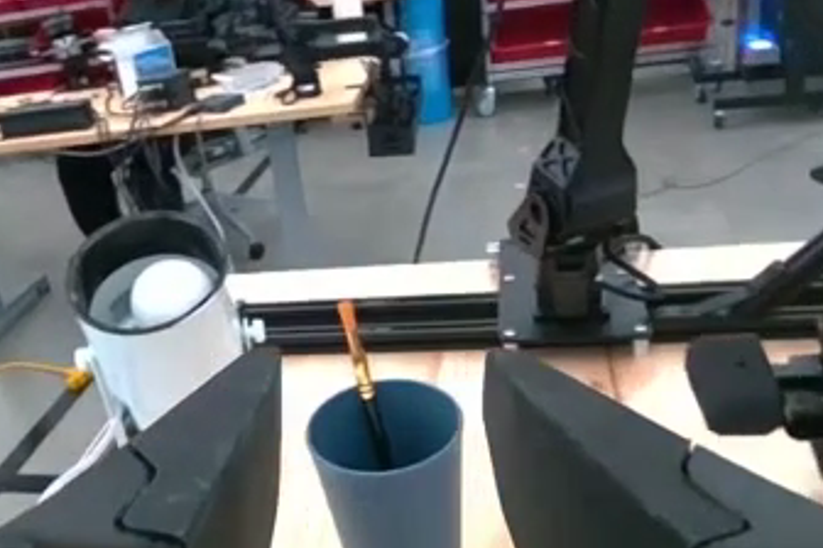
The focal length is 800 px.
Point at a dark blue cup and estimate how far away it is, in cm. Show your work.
Position in the image: (393, 505)
Edge pixels: (326, 501), (459, 501)
Apparent size = 459 - 326 = 133 px
Physical size: about 7.0 cm
Depth = focal length * physical size / apparent size = 800 * 7.0 / 133 = 42.1 cm
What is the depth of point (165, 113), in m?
2.123
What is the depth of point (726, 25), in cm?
384.4
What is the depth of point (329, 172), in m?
3.752
